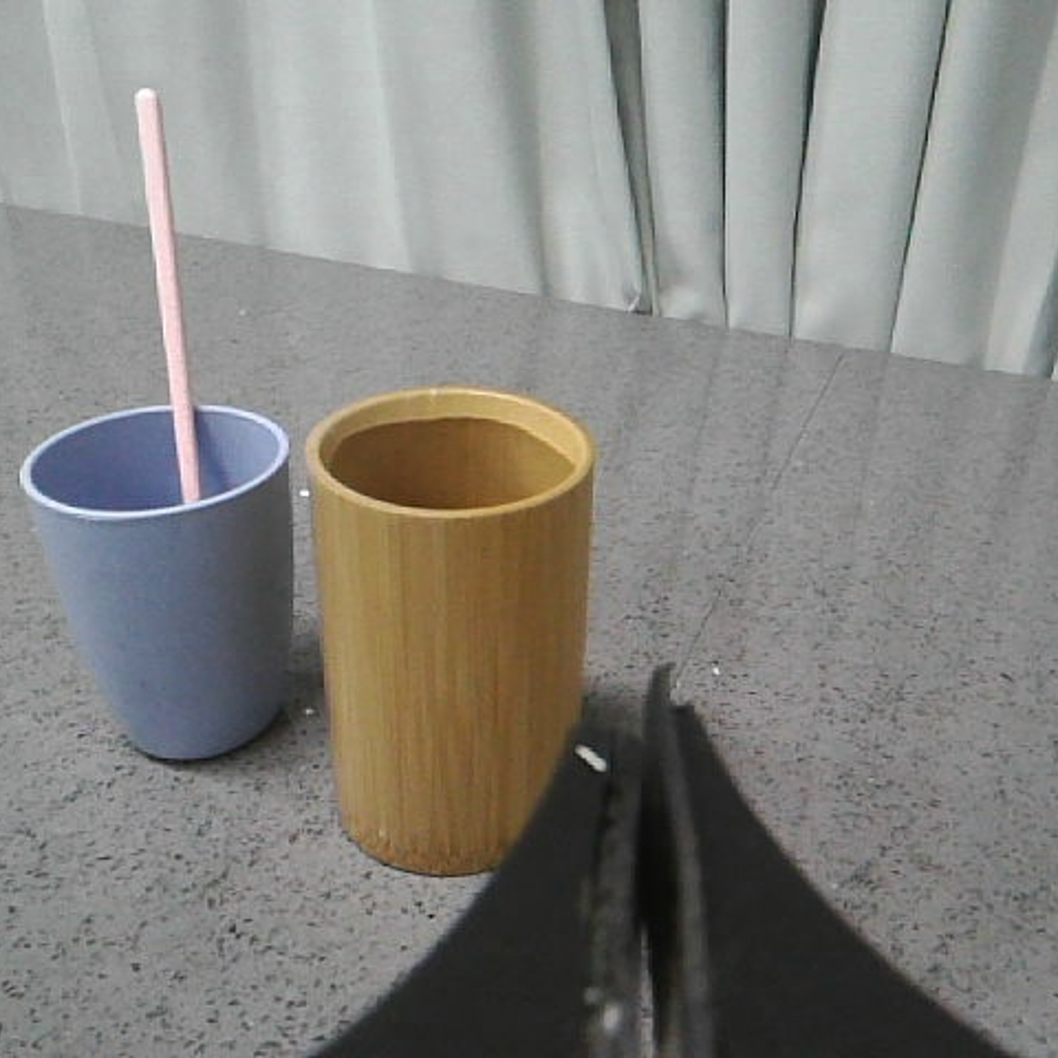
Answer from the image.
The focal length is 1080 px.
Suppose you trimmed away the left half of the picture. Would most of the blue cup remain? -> No.
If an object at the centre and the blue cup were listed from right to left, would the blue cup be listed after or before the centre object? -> After.
